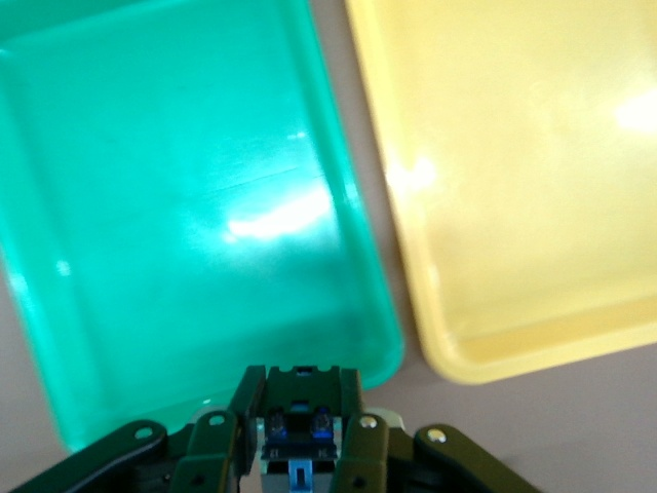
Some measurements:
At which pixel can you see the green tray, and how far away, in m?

(x=176, y=205), 0.30m

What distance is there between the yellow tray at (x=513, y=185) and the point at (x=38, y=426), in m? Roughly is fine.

About 0.41m.

